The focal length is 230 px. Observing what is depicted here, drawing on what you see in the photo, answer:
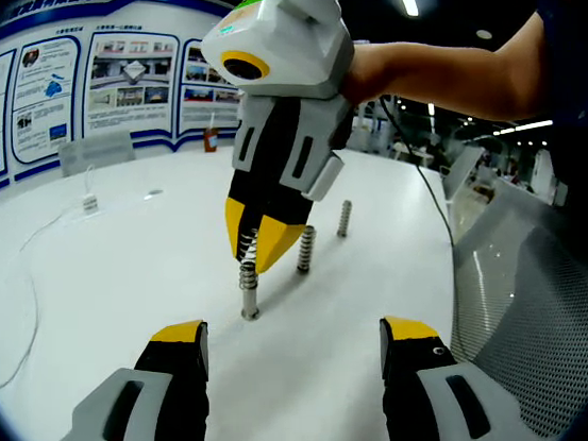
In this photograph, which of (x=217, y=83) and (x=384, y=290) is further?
(x=217, y=83)

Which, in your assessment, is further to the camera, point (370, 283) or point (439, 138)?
point (439, 138)

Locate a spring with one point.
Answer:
(248, 253)

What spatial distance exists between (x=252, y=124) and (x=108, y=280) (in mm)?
235

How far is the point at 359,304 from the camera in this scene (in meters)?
0.22

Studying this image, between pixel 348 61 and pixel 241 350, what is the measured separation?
0.721 feet

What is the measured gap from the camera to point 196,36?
161.3 centimetres

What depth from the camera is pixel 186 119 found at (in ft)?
6.66

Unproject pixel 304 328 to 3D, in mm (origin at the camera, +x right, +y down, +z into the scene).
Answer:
(10, 98, 186)

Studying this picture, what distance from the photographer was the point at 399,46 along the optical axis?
130mm

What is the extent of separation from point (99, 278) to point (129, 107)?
6.884ft

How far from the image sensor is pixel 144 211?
360 mm

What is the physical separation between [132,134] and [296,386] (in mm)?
2295

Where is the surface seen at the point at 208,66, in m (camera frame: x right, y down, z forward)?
(-0.931, -1.703, 1.934)

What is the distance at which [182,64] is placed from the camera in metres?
1.67

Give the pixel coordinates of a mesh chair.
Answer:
[521, 276]

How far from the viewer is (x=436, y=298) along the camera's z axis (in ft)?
0.75

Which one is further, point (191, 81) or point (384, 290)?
point (191, 81)

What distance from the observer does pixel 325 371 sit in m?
0.15
